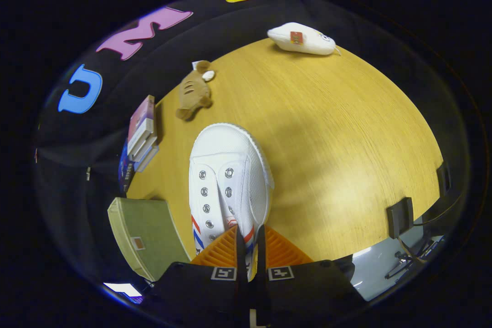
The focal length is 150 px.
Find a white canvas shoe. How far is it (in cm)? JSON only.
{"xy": [230, 182], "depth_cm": 12.4}
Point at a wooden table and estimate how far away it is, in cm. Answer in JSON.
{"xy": [345, 150], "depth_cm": 22.6}
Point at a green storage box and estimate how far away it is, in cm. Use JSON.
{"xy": [146, 232], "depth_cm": 28.3}
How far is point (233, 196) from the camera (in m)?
0.12
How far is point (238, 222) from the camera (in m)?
0.12
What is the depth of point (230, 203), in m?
0.12
